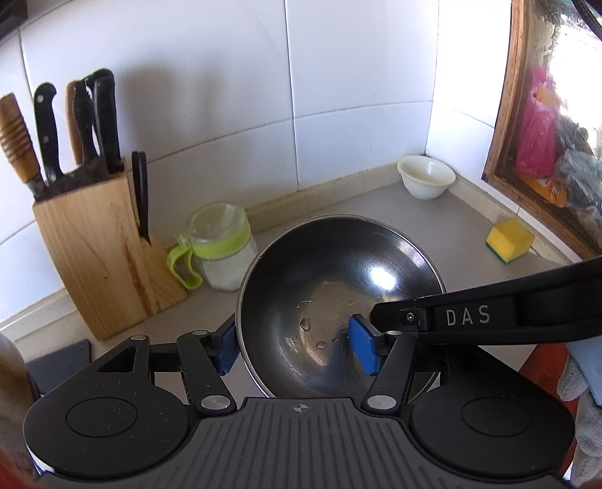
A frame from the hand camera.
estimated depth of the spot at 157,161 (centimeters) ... 31.1
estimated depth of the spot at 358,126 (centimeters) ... 42.9
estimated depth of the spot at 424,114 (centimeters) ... 47.6
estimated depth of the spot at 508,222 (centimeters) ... 37.7
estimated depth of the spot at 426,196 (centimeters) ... 48.0
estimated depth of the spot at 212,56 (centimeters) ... 26.1
